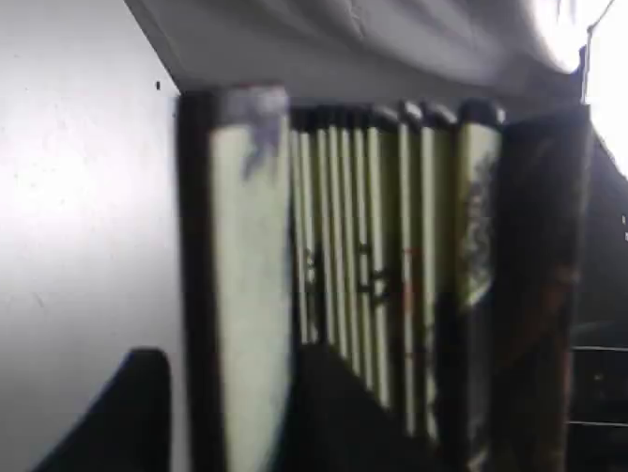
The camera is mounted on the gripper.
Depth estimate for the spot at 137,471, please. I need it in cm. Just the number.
8.2
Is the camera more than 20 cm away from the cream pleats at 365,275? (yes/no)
No.
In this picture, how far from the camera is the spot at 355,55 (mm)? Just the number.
2317
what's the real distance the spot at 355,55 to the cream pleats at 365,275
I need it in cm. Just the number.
223.1
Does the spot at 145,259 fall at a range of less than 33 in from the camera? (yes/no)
Yes.
